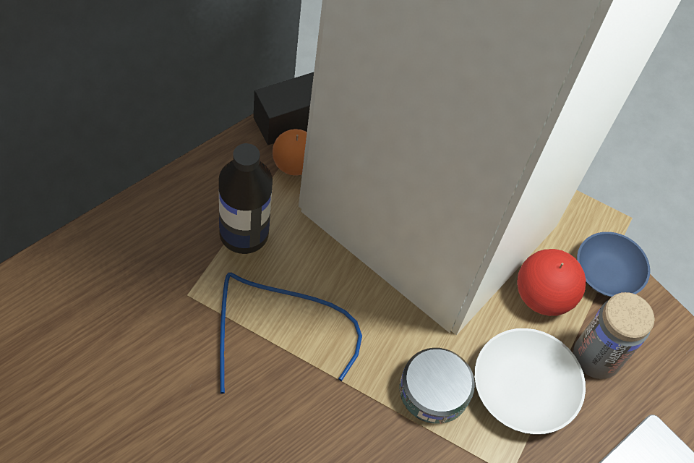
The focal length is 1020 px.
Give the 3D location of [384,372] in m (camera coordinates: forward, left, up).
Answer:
(1.227, -0.045, -0.168)

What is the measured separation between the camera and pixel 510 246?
1140 millimetres

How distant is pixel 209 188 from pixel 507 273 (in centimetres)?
39.9

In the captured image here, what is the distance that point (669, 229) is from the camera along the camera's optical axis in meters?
2.296

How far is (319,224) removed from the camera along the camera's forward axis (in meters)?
1.314

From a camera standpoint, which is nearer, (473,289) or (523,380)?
(473,289)

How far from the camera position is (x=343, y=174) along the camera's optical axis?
1.187 metres

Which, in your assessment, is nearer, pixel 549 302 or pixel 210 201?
pixel 549 302

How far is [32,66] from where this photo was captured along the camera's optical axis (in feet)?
4.502

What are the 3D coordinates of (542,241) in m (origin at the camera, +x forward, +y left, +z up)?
(1.342, -0.256, -0.014)

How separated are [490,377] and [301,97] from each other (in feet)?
1.429

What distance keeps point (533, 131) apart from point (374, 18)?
185 millimetres

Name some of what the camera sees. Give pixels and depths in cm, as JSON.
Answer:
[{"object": "can", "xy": [437, 385], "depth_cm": 118.7}, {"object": "jar", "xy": [614, 335], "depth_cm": 115.8}]

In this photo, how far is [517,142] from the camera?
929 mm

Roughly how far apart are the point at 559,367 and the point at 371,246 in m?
0.271

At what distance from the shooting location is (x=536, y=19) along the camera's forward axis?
31.95 inches

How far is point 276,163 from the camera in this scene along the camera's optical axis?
1329 mm

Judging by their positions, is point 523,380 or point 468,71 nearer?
point 468,71
